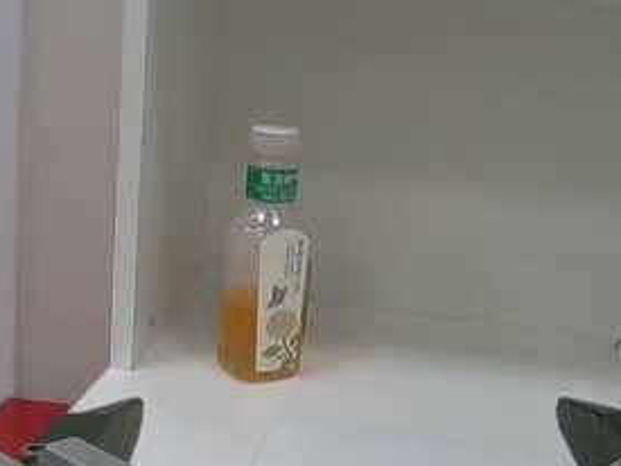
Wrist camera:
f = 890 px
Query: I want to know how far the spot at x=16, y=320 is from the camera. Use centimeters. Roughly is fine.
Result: The spot at x=16, y=320 sits about 100 centimeters away.
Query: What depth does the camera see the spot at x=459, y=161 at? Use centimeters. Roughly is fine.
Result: Roughly 89 centimeters.
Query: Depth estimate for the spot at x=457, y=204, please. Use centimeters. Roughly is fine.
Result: That's 90 centimeters.
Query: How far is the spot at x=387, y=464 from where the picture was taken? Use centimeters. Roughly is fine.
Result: 59 centimeters from the camera.
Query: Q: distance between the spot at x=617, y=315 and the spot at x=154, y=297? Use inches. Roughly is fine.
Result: Somewhere around 18 inches.
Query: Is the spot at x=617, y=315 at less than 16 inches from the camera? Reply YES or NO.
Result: NO
